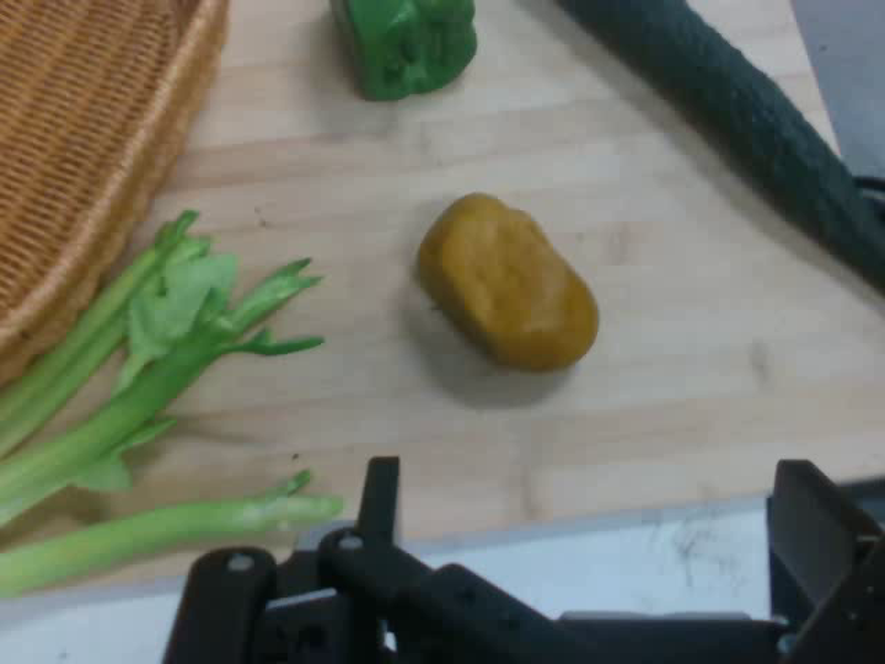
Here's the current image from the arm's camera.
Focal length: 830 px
Input: What width must the gripper clear to close on the brown-yellow rounded potato?
Output: 0.056 metres
Input: I want to know how far the glossy green bell pepper is from the camera.
Output: 0.408 metres
Input: Work out how long the brown-yellow rounded potato is.
Output: 0.090 metres
Input: Order the pale green celery stalks and the long dark green cucumber by distance to the camera: which is closest?
Output: The pale green celery stalks
